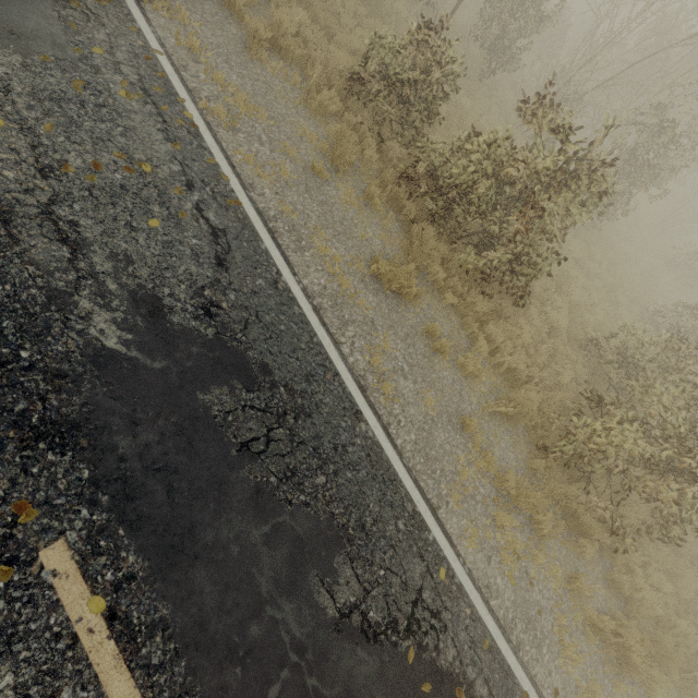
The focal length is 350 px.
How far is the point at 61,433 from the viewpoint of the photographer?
3248 millimetres

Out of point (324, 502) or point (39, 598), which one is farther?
point (324, 502)

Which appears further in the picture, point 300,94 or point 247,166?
point 300,94

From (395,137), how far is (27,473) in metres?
9.77

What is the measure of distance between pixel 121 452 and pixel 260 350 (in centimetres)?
189

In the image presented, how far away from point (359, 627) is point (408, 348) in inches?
163

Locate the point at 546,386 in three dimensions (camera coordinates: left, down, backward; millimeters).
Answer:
(-4396, 836, -7750)

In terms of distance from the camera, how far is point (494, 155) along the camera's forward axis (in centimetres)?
679

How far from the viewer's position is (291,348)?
4938 millimetres

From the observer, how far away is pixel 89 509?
3156 mm

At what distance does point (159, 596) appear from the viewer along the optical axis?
10.5 feet

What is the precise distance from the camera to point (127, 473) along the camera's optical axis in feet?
11.1

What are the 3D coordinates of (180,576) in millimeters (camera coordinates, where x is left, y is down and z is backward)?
(1602, 2162, -3318)

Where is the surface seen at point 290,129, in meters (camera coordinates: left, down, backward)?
(1.17, -4.40, -6.98)

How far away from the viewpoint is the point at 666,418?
6074 millimetres

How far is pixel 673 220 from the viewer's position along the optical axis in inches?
788

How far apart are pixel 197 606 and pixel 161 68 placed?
752 centimetres

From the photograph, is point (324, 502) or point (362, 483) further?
point (362, 483)

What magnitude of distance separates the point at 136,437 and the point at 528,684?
627cm

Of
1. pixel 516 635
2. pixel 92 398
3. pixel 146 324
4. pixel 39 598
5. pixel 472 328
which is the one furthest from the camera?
pixel 472 328

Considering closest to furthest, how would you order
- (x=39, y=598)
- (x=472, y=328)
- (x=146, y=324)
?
(x=39, y=598) → (x=146, y=324) → (x=472, y=328)

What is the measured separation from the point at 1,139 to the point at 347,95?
23.2ft

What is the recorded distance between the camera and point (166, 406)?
3789 millimetres
